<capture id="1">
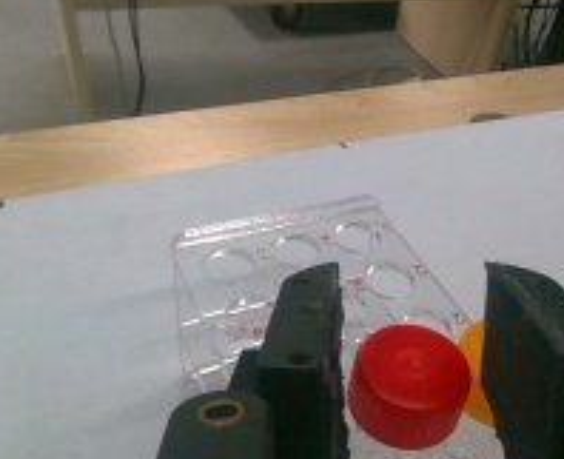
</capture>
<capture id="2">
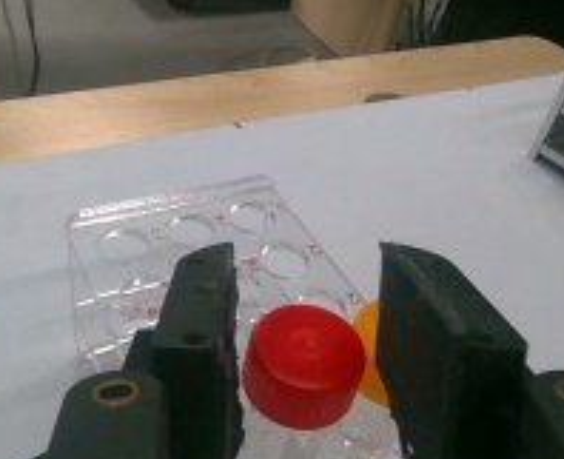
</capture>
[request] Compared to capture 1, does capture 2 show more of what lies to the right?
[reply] yes
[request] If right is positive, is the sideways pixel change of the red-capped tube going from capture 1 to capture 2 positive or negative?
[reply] negative
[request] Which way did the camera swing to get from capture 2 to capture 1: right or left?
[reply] left
